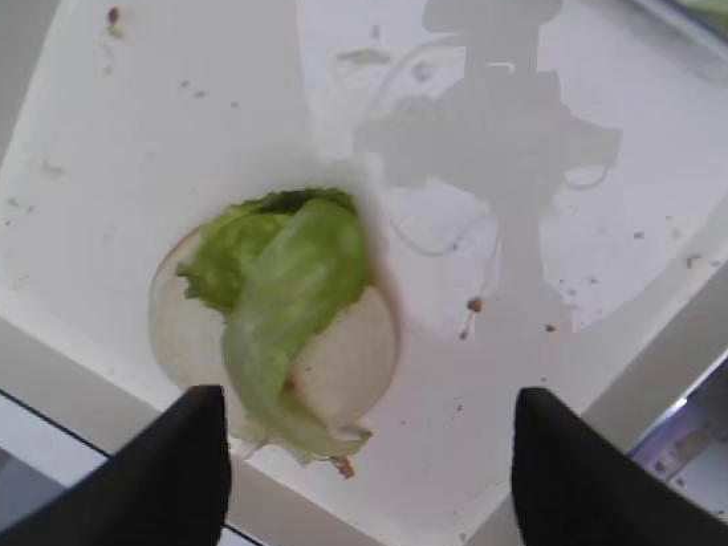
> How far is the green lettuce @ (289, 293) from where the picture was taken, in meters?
It's roughly 0.207 m from the lens.
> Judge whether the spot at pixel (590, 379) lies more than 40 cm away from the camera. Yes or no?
no
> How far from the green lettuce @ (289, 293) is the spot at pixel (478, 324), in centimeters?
The distance is about 7.2 cm.
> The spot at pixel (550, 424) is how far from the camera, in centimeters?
It's about 10.0 cm away.
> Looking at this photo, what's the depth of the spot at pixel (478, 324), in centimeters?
The depth is 23.4 cm.
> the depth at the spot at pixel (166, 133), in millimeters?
About 229 mm from the camera.
